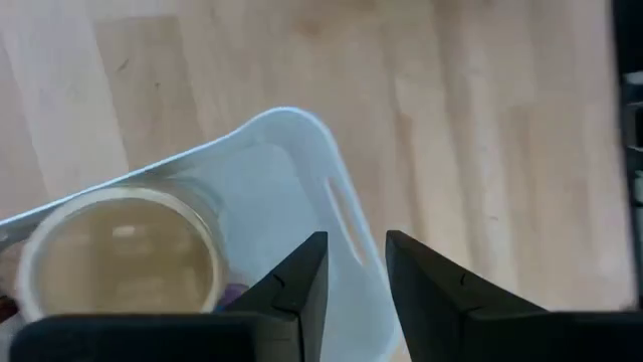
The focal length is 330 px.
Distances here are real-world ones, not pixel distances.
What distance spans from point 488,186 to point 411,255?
223 millimetres

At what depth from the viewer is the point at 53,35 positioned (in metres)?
0.19

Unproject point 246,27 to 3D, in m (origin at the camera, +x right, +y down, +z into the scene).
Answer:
(-0.052, -0.105, 0.216)

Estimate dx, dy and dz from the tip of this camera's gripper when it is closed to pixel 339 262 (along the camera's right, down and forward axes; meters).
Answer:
(0.001, 0.039, 0.129)

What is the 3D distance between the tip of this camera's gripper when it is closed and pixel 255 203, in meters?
0.13

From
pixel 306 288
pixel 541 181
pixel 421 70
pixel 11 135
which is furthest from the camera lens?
pixel 541 181

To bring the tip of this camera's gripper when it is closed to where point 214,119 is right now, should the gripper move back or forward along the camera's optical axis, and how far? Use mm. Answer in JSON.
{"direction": "forward", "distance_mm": 105}

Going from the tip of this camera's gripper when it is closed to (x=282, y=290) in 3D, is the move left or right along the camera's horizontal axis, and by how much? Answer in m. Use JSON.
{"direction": "left", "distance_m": 0.019}

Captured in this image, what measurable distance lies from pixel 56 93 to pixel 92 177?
0.174ft

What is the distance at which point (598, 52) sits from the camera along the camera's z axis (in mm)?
296

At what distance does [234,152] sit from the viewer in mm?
218

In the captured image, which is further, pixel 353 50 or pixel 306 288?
pixel 353 50

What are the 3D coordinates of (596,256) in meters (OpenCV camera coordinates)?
(0.262, 0.070, 0.310)

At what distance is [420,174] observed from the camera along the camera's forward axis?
0.26m

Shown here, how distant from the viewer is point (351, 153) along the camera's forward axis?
9.48 inches

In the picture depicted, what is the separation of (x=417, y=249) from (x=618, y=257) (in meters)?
0.35

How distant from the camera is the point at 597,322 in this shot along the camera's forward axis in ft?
0.11

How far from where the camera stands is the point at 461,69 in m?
0.26

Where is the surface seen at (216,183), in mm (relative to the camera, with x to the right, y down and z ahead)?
(-72, -1, 217)

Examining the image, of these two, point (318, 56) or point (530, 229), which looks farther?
point (530, 229)

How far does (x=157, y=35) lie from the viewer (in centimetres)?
20.2

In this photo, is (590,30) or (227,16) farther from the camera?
(590,30)

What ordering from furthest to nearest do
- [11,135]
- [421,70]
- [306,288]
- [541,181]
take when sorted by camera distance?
1. [541,181]
2. [421,70]
3. [11,135]
4. [306,288]

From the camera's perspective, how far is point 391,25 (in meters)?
0.24

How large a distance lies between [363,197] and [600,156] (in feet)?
0.79

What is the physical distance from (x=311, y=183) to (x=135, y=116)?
0.397ft

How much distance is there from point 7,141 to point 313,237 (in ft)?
0.67
